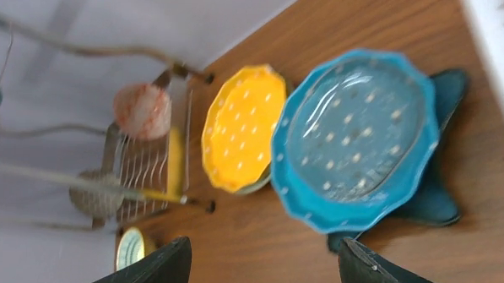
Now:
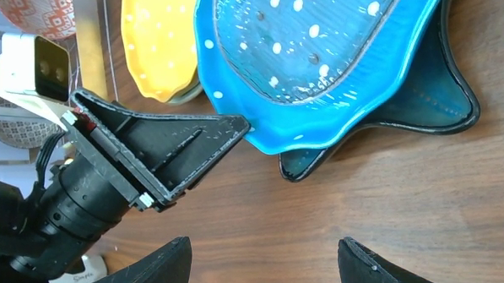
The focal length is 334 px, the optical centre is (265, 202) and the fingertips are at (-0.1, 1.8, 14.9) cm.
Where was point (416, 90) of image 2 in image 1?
[423, 199]
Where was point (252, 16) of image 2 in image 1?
[313, 144]
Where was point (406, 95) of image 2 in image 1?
[416, 201]
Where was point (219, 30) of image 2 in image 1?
[288, 150]
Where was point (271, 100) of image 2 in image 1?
[325, 198]
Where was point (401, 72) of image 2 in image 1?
[414, 186]
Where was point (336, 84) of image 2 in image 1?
[371, 191]
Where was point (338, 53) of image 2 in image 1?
[373, 173]
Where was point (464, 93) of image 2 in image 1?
[452, 202]
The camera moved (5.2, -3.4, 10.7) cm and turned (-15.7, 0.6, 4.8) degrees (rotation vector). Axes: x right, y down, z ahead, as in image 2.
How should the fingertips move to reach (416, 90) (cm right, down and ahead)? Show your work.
Same point in image 1: (423, 199)
Lens distortion: small
Without the rotation = (423, 199) rotated by (15.7, -0.6, -4.8) degrees = (421, 91)
Disparity in x = 421 − 416 = 5 px, too small to triangulate
Estimated depth ≈ 19.0 cm
Right of the camera ≈ 8.7 cm
Down from the camera ≈ -6.5 cm
Offset = (right, down, depth) − fingertips = (8.7, -6.5, 19.0) − (-0.1, 1.8, 14.9) = (8.8, -8.3, 4.1) cm
Would closing now pinch that exact spot? no
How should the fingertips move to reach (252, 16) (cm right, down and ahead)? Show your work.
Same point in image 1: (313, 144)
Lens distortion: small
Without the rotation = (313, 144) rotated by (15.7, -0.6, -4.8) degrees = (304, 38)
Disparity in x = 304 − 252 = 52 px
Pixels from centre = 304 − 265 = 39 px
Depth = (focal length × move right − pixels from centre × move ahead) / disparity = (334 × 5.2 − 39 × 10.7) / 52 = (1736.8 − 417.3) / 52 = 1319.5 / 52 = 25.4 cm
Right of the camera ≈ -1.0 cm
Down from the camera ≈ -14.4 cm
Offset = (right, down, depth) − fingertips = (-1.0, -14.4, 25.4) − (-0.1, 1.8, 14.9) = (-0.9, -16.2, 10.5) cm
Would closing now pinch that exact spot? no
